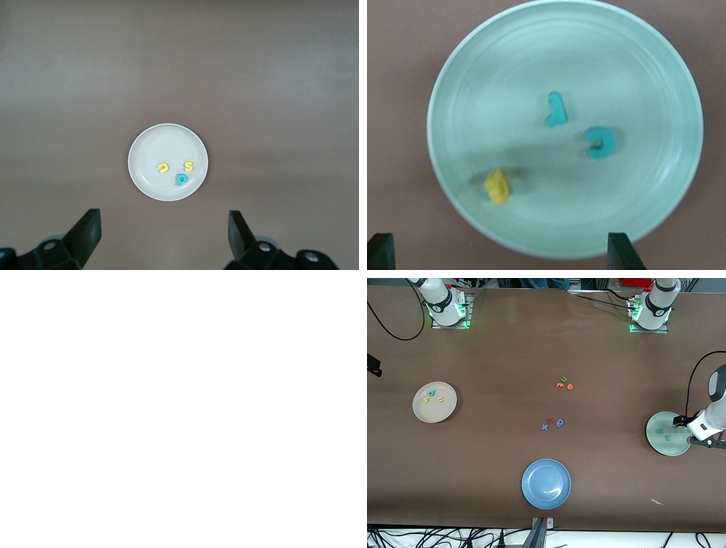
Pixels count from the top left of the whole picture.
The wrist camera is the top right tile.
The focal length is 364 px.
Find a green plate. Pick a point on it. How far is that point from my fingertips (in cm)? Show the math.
Where the fingertips would meet: at (502, 240), depth ≈ 16.4 cm
Green plate: at (495, 71), depth ≈ 26.5 cm
Forward = object depth - fingertip depth = 26.5 - 16.4 = 10.1 cm
Right of the fingertips ≈ -1.1 cm
Down from the fingertips ≈ -8.5 cm
Distance = √(forward² + right² + down²) = √(10.1² + (-1.1)² + (-8.5)²) = 13.2 cm
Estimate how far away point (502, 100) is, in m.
0.271
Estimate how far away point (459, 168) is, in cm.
27.8
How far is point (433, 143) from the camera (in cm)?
26.6
